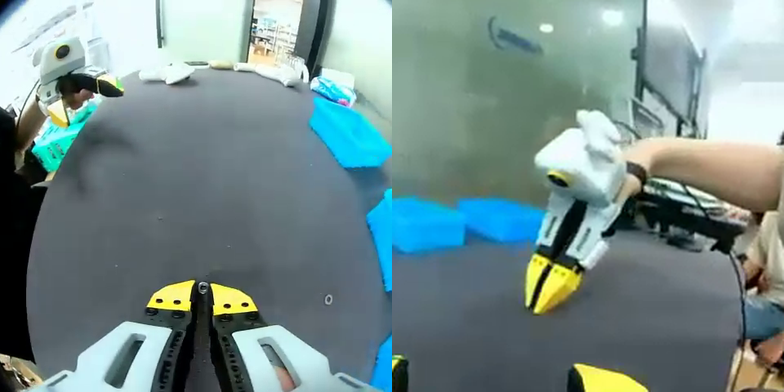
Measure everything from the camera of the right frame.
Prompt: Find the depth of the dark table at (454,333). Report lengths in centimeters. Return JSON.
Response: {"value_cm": 22.7}

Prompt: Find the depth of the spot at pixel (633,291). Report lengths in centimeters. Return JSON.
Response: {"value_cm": 42.5}

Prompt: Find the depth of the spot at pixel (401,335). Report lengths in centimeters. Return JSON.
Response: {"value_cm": 20.0}

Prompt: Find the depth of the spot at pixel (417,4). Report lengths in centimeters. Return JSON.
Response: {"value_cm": 57.3}

